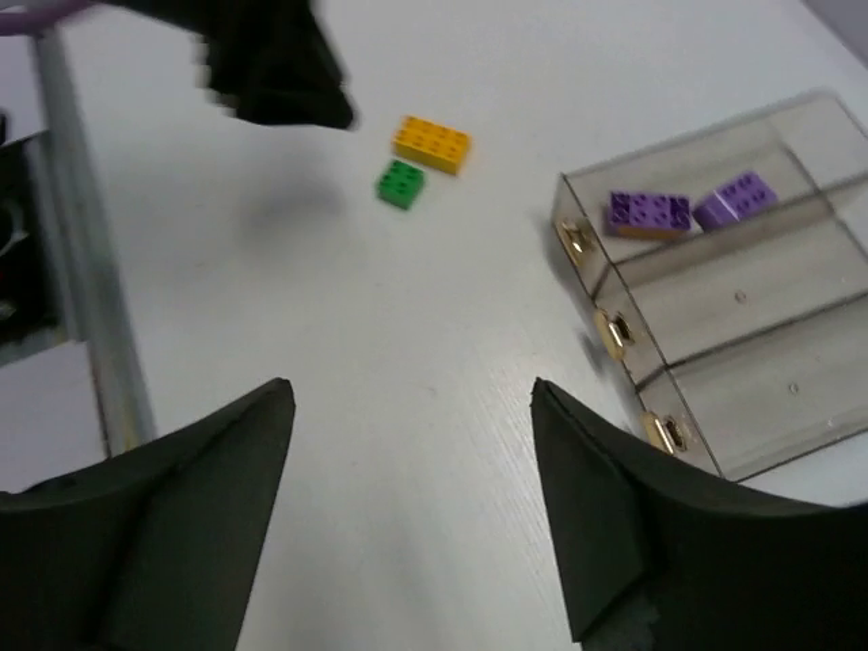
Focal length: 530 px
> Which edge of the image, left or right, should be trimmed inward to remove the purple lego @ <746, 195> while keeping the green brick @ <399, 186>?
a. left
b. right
b.
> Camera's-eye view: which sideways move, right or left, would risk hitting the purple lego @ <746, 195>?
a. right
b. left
a.
